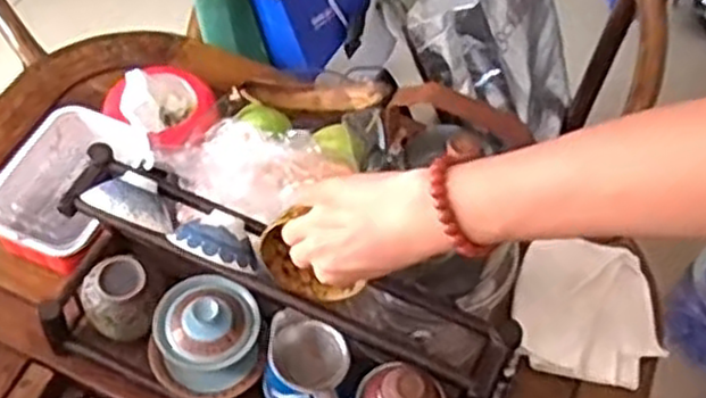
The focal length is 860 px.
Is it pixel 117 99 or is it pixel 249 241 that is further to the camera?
pixel 117 99

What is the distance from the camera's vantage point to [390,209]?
1.802 feet

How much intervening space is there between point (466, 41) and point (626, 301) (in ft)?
1.373

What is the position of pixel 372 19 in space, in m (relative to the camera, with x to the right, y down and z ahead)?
(0.026, -0.260, 1.255)

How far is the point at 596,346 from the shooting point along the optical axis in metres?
0.903

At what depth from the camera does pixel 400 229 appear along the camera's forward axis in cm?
54.5

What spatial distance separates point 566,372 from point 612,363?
0.180ft

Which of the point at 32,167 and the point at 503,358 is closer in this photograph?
the point at 503,358

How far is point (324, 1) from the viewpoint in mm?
1190

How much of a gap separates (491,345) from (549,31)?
2.899 ft

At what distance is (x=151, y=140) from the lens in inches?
36.44

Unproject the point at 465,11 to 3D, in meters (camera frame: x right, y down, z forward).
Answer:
(0.144, -0.243, 1.133)

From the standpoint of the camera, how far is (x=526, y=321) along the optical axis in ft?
2.958

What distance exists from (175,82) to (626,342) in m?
0.577

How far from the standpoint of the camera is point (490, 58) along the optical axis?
1185 mm

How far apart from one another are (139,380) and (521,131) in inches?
16.82

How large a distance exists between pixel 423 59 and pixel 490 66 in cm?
9.2

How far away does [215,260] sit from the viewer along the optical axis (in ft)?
2.236

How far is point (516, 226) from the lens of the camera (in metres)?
0.508

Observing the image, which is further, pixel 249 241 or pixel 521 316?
pixel 521 316

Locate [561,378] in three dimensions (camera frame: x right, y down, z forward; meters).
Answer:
(0.205, 0.178, 0.875)
